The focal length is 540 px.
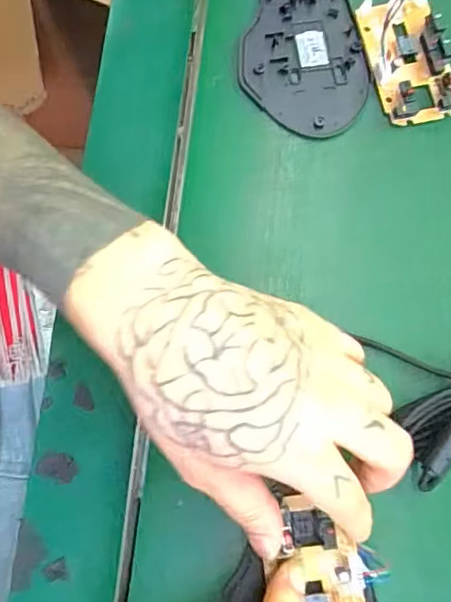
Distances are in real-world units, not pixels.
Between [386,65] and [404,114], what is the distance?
3.2 centimetres

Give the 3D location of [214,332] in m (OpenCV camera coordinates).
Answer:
(-0.004, 0.012, 0.201)

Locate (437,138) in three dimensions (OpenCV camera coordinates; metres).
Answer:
(0.122, -0.094, 0.308)

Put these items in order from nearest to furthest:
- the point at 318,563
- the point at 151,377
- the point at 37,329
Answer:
the point at 151,377 < the point at 318,563 < the point at 37,329

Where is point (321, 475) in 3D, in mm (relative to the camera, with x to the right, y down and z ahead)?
(36, 66, 209)

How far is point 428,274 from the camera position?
0.990ft

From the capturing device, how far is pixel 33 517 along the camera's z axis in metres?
0.26

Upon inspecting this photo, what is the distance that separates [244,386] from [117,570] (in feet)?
0.42

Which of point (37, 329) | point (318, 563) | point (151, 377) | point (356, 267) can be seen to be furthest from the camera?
point (37, 329)

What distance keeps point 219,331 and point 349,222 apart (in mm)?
135

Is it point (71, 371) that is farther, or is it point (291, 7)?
point (291, 7)

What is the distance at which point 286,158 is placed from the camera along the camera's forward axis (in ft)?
0.99

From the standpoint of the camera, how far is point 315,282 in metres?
0.30

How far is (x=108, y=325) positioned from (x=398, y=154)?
0.20 m

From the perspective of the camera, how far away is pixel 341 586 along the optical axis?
26.0 cm

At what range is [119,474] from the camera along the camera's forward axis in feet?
0.89

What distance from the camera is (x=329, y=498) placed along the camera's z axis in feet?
0.71

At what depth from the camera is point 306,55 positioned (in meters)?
0.31

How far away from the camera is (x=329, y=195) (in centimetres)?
30.1

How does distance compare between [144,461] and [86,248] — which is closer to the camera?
[86,248]

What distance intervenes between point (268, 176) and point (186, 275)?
11.7 centimetres

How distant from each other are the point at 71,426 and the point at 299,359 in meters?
0.13

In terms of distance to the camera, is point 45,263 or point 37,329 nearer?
point 45,263
